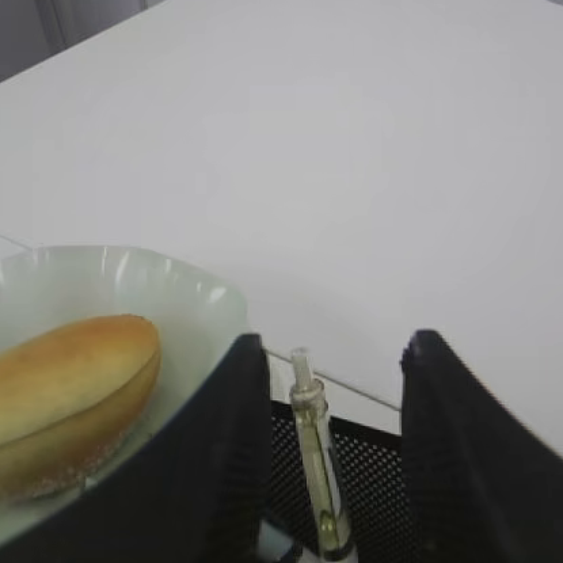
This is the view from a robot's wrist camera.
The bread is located 224mm from the end effector's fingertips.
